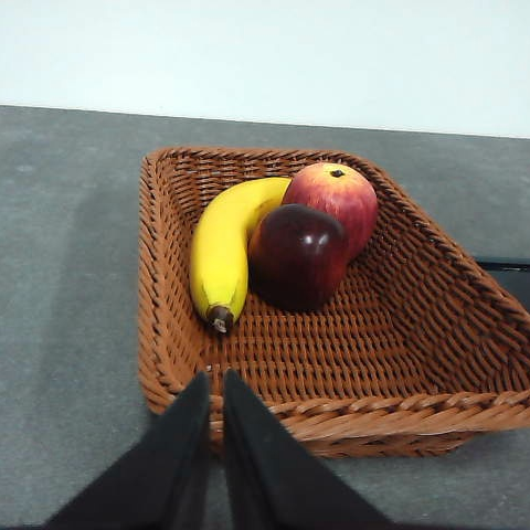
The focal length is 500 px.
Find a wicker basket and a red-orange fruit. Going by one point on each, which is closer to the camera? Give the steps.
Wicker basket: at (187, 364), depth ≈ 25.2 cm
Red-orange fruit: at (339, 200), depth ≈ 33.6 cm
Depths: 25.2 < 33.6
Closer: wicker basket
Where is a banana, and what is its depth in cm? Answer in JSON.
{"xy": [226, 250], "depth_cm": 30.9}
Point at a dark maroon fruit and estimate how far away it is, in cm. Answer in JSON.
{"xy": [297, 257], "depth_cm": 29.7}
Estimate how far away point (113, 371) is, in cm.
28.4
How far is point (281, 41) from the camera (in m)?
0.656
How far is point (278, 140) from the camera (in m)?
0.655
